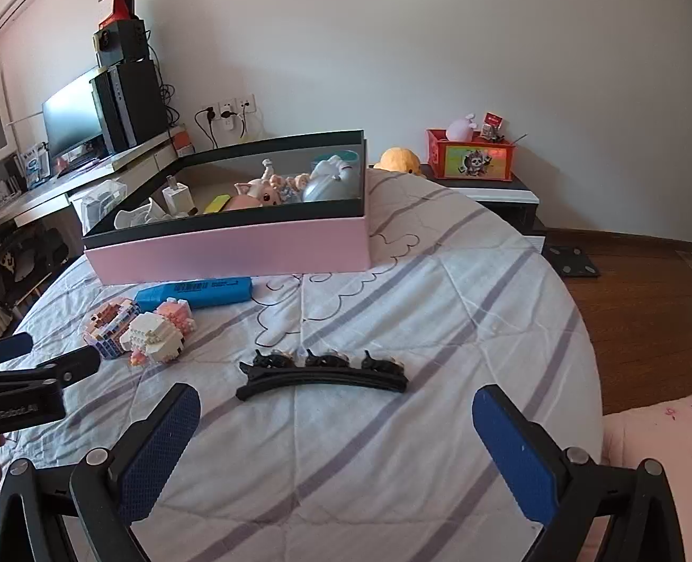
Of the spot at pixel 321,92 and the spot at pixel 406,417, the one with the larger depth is the spot at pixel 321,92.
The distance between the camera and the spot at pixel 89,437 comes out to 13.7 cm.
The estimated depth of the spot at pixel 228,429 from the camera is 14.9 cm.
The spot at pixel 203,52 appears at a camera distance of 105.7 cm.
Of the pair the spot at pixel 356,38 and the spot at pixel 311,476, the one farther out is the spot at pixel 356,38.
